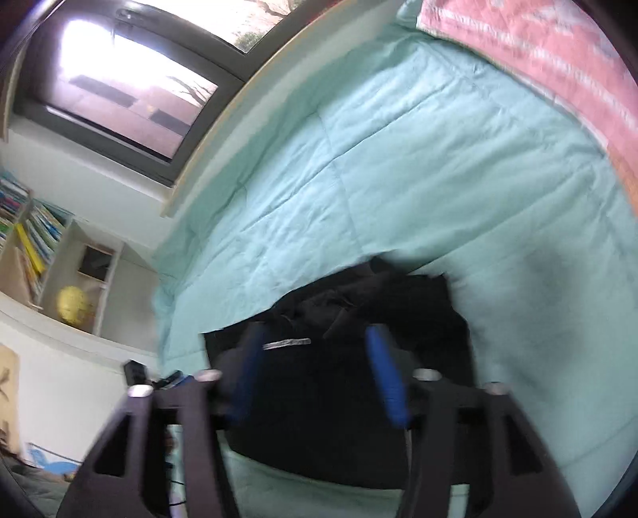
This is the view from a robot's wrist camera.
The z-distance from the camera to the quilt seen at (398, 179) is 16 inches.
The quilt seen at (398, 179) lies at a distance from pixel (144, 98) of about 39 inches.
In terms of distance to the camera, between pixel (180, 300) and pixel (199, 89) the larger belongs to pixel (180, 300).
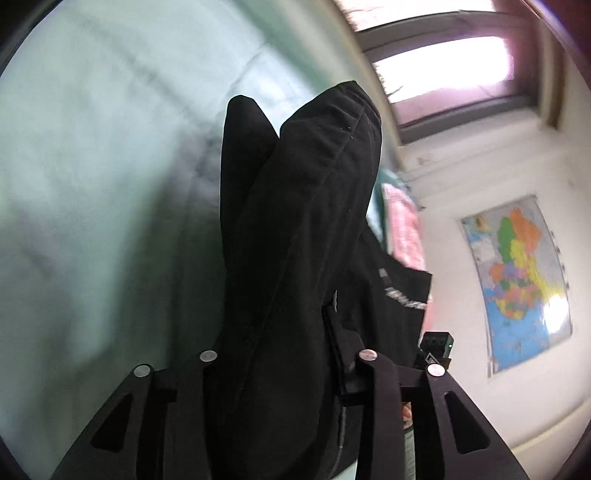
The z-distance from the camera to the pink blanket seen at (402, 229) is 34 inches.
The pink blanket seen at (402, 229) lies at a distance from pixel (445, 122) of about 28 inches.
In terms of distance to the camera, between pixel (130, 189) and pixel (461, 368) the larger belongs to pixel (461, 368).
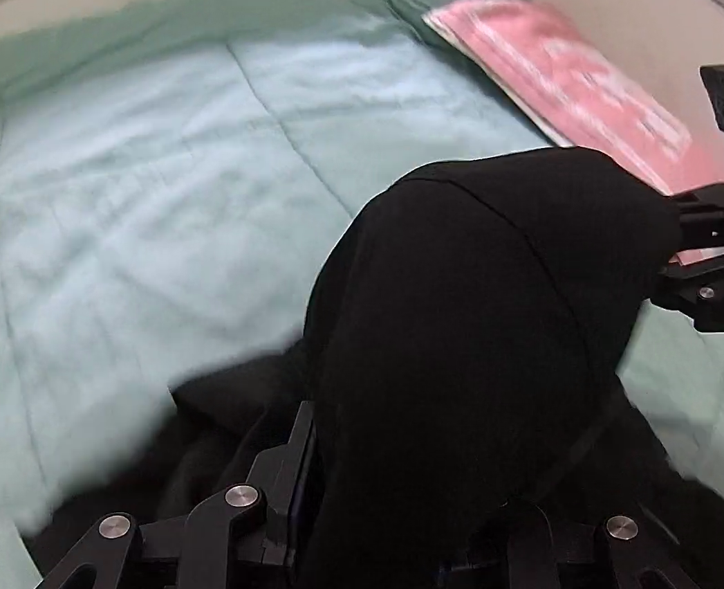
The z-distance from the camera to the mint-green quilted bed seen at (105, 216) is 14 inches.
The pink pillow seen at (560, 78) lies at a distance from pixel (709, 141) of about 17 inches.
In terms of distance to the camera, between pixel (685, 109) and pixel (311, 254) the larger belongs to pixel (685, 109).
